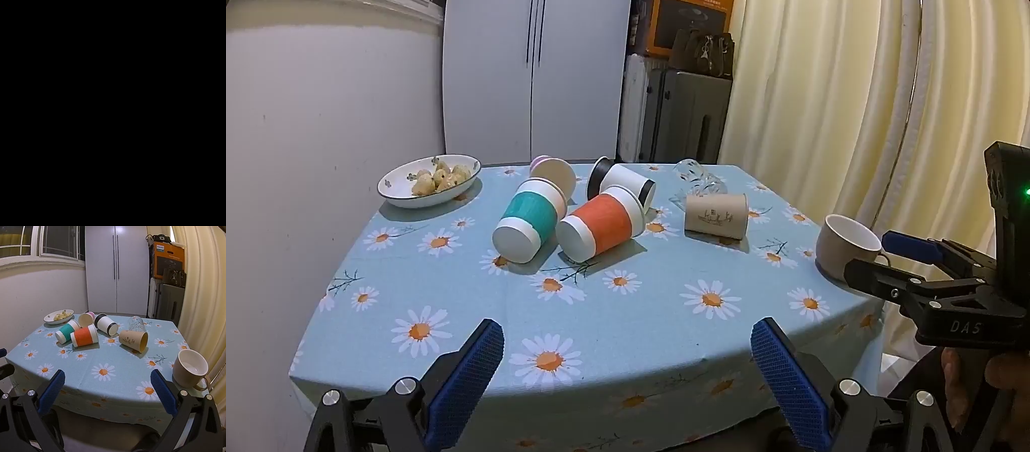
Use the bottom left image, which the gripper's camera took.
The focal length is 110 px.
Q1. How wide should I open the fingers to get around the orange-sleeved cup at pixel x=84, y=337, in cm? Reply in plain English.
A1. Just about 6.1 cm.

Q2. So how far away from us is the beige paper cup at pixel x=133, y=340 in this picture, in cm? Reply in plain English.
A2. Depth: 32.9 cm.

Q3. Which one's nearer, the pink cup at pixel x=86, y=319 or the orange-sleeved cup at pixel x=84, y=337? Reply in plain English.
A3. Closer: the orange-sleeved cup

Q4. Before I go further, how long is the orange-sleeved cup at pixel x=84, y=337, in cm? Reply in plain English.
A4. Maybe 9.1 cm.

